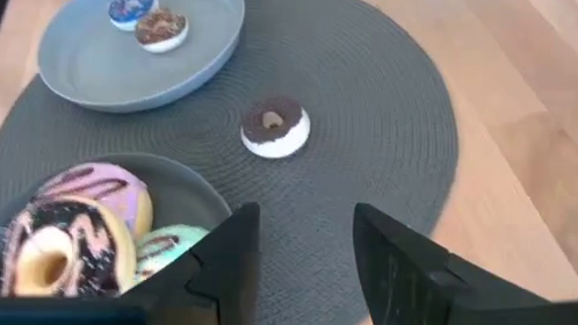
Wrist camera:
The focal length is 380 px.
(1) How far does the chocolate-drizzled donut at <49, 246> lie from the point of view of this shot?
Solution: It's about 7.4in away.
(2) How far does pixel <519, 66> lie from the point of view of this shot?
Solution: It's about 11.7in away.
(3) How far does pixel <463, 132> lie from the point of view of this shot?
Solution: It's about 10.6in away.
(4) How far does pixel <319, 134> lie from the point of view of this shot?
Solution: It's about 11.0in away.
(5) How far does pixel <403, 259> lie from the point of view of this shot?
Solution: It's about 3.0in away.
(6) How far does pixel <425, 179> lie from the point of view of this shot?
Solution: It's about 9.9in away.
